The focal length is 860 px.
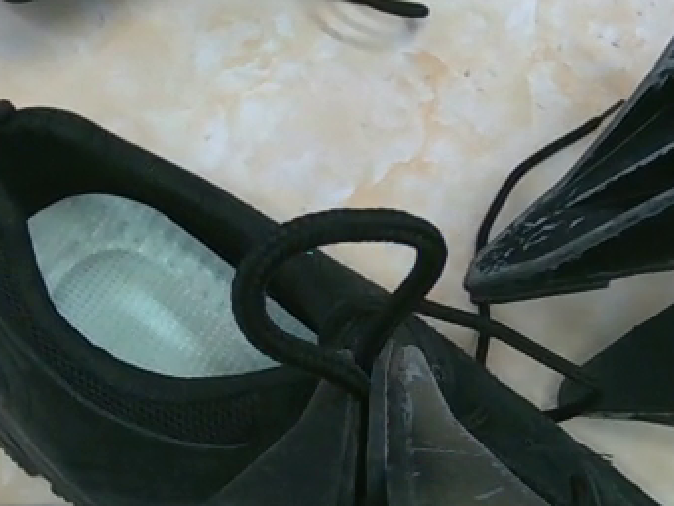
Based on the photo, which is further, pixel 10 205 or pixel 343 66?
pixel 343 66

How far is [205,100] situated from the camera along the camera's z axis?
0.35m

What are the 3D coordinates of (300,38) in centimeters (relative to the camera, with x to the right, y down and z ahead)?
(-1.5, -9.2, 37.2)

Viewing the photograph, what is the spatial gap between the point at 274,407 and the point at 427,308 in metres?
0.13

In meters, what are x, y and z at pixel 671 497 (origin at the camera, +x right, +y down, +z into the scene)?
(0.112, 0.082, 0.280)

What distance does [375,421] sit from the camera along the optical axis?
0.353 ft

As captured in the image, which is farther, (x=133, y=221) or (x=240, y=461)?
(x=133, y=221)

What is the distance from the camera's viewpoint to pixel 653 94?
239 mm

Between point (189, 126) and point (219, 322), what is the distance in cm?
12.4

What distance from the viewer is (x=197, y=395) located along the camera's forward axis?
19.4 cm

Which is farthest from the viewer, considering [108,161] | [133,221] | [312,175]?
[312,175]

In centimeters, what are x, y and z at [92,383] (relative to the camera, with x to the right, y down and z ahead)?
(-5.6, 3.0, 19.9)

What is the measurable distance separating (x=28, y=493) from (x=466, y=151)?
0.667ft

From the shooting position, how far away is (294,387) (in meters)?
0.19

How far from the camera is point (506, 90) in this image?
0.36 meters

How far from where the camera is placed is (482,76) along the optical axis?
0.37 m

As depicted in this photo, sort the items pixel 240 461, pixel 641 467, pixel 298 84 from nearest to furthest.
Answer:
pixel 240 461
pixel 641 467
pixel 298 84

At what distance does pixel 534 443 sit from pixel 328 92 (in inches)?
7.82

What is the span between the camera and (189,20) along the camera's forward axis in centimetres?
37.4

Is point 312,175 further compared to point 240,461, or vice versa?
point 312,175

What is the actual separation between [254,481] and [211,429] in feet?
0.35

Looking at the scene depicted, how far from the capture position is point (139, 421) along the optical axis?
7.74 inches
